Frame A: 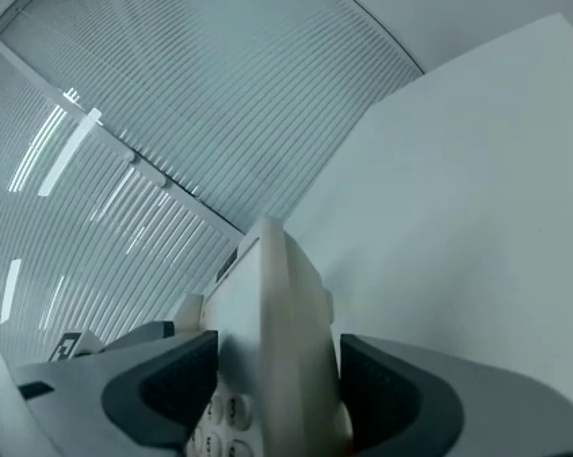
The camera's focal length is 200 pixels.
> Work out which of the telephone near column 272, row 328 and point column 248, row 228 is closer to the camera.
telephone near column 272, row 328
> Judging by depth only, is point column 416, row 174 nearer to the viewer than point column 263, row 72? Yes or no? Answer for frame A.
Yes
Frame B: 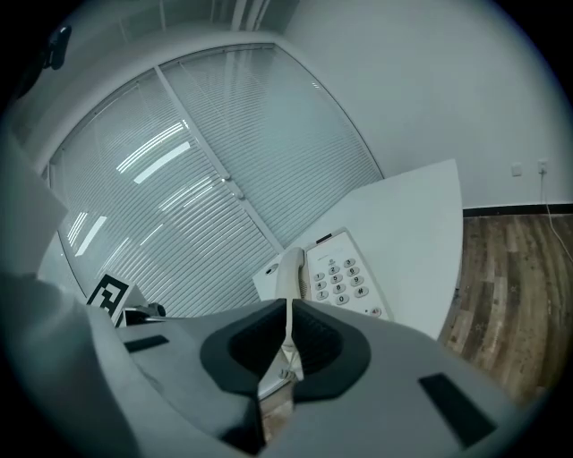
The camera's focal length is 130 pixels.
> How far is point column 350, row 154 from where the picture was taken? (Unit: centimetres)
91.2
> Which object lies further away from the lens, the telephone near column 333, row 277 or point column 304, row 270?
point column 304, row 270
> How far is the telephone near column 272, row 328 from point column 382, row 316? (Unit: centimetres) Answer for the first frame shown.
14.2
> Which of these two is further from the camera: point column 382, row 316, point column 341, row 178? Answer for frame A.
point column 341, row 178
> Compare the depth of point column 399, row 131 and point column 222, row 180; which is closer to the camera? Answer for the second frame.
point column 222, row 180
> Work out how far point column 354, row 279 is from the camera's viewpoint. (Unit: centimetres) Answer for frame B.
18.6
